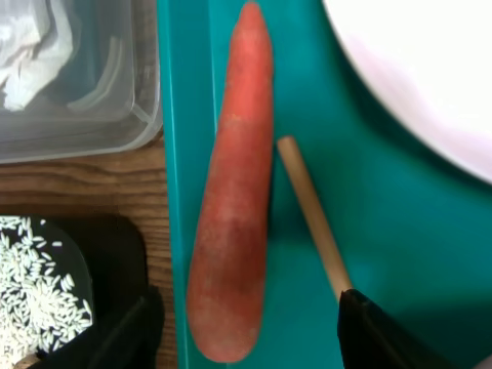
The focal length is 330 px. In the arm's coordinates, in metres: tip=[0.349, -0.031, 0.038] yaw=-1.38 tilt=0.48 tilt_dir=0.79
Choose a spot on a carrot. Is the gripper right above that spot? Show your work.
Carrot: pixel (227, 268)
Going straight down, the gripper lands at: (270, 274)
Gap right in the image ≈ -0.013 m
Gap up in the image ≈ 0.003 m
Image right, in the arm's axes = (cos(yaw), sin(yaw)) = (cos(-1.38), sin(-1.38)) = (0.190, -0.982)
Image up, in the arm's axes = (-sin(yaw), cos(yaw)) = (0.982, 0.190)
Move = gap right * image right + gap up * image up = -0.013 * (0.190, -0.982) + 0.003 * (0.982, 0.190) = (0.000, 0.013) m
Goal = tip + move = (0.349, -0.031) + (0.000, 0.013) = (0.349, -0.018) m
Length of the move = sqrt(0.000^2 + 0.013^2) = 0.013 m
Lined up (within 0.02 m)? 0.013 < 0.02, so yes
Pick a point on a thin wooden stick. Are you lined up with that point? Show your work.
Thin wooden stick: pixel (288, 149)
Going straight down, the gripper lands at: (270, 274)
Gap right in the image ≈ 0.004 m
Gap up in the image ≈ 0.045 m
Image right, in the arm's axes = (cos(yaw), sin(yaw)) = (cos(-1.38), sin(-1.38)) = (0.190, -0.982)
Image up, in the arm's axes = (-sin(yaw), cos(yaw)) = (0.982, 0.190)
Move = gap right * image right + gap up * image up = 0.004 * (0.190, -0.982) + 0.045 * (0.982, 0.190) = (0.045, 0.005) m
Goal = tip + move = (0.349, -0.031) + (0.045, 0.005) = (0.394, -0.026) m
Length of the move = sqrt(0.045^2 + 0.005^2) = 0.045 m
Lined up (within 0.02 m)? 0.045 >= 0.02, so no
